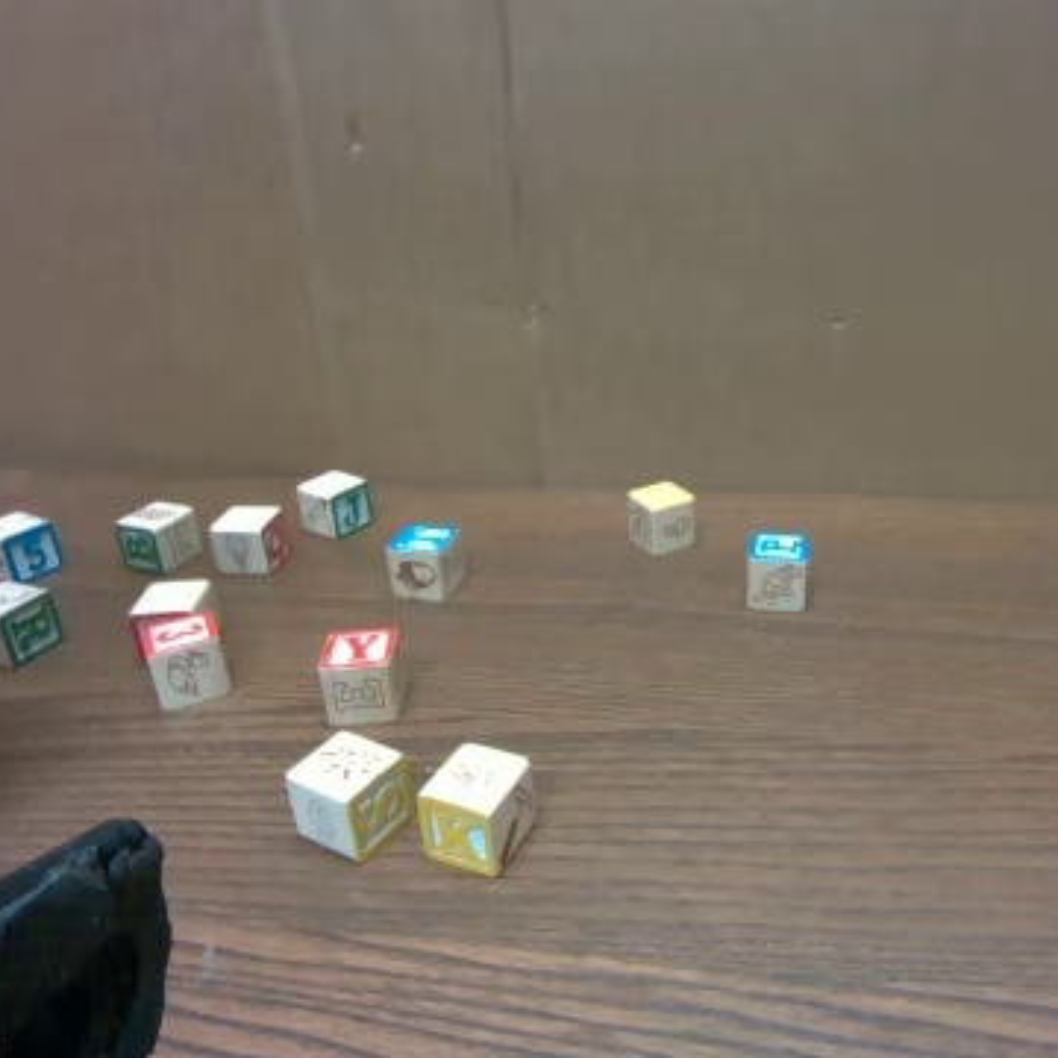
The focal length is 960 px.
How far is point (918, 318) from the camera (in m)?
0.574
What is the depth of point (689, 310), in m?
0.590
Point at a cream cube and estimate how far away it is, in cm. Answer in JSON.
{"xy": [351, 780], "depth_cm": 33.5}
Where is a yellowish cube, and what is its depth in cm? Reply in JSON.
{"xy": [480, 792], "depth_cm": 32.8}
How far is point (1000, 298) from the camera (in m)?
0.563
